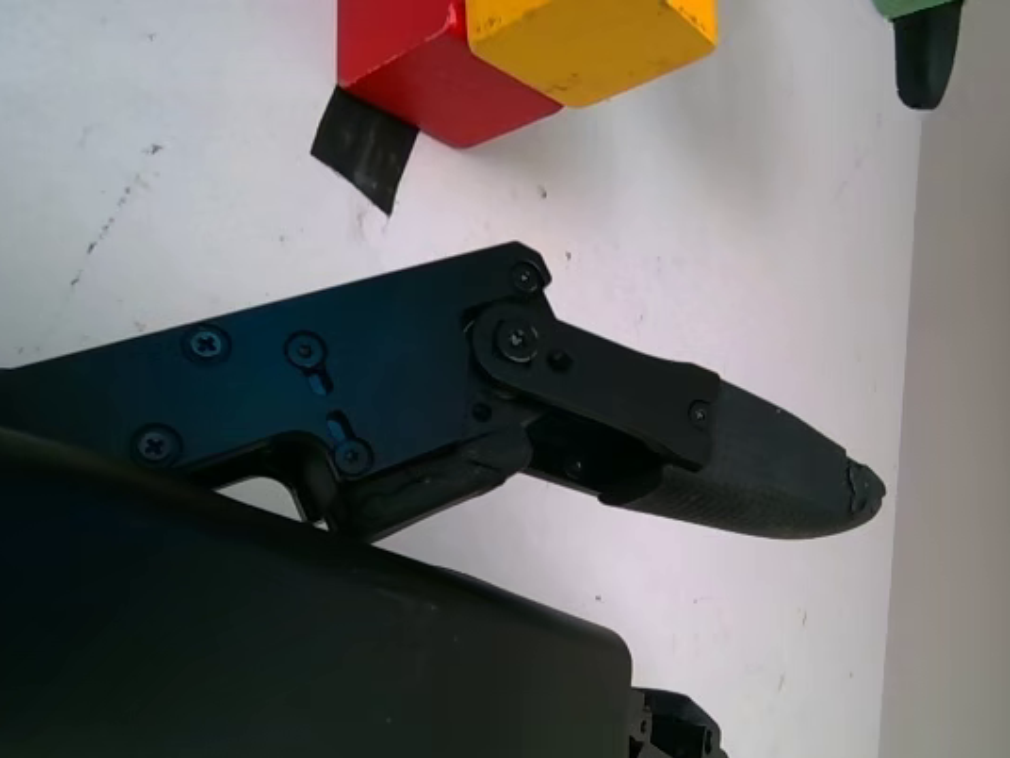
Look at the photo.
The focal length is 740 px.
If this shot were printed on clear film and looked at from the back, would the yellow block at (579, 51) appear on the left or right of the red block at (407, 61)?
=> left
Knock the yellow block at (579, 51) into the red block at (407, 61): which way does the red block at (407, 61) go on camera, left or right?
=> left
